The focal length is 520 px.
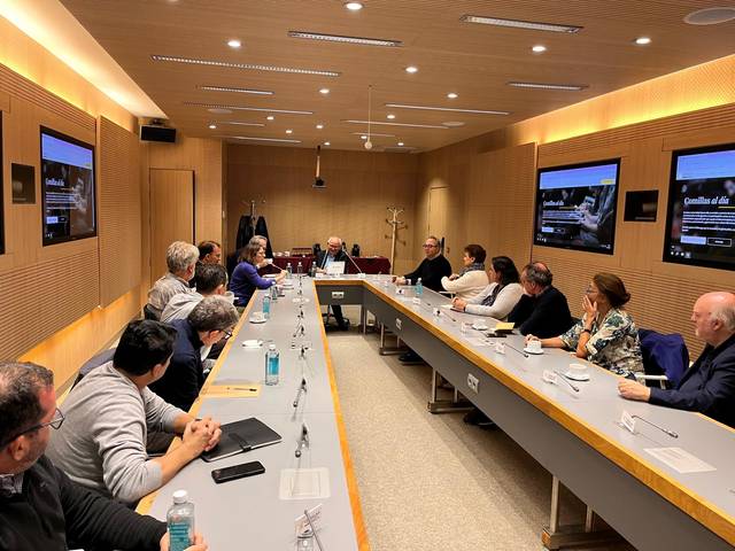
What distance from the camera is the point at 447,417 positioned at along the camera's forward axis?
4.21 metres

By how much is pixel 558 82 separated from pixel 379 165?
23.3 feet

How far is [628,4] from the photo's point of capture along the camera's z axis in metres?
2.95

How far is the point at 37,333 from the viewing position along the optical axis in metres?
4.06

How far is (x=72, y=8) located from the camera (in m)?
3.27

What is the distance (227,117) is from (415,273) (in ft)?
11.2

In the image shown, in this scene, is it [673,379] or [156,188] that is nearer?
[673,379]

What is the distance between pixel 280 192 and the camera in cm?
1140

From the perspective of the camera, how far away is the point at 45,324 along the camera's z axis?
166 inches

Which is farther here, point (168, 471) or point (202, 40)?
point (202, 40)

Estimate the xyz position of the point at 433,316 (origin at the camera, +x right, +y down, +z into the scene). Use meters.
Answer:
(0.57, 0.35, 4.47)

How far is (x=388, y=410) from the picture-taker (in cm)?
430

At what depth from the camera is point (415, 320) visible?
4664 mm

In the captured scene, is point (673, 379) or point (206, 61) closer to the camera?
point (673, 379)

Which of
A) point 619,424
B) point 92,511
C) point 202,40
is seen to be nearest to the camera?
point 92,511

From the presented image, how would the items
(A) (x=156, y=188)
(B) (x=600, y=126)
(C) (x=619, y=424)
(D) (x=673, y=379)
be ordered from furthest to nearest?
1. (A) (x=156, y=188)
2. (B) (x=600, y=126)
3. (D) (x=673, y=379)
4. (C) (x=619, y=424)

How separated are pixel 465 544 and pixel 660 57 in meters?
3.74

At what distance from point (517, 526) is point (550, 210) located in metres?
4.61

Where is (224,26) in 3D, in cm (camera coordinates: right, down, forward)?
(-98, -171, 356)

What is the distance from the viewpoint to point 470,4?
305 centimetres

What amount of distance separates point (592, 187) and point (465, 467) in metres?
3.76

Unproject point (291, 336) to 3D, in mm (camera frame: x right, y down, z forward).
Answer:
(-534, 430, 3623)

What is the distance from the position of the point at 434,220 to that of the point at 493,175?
2.80 m
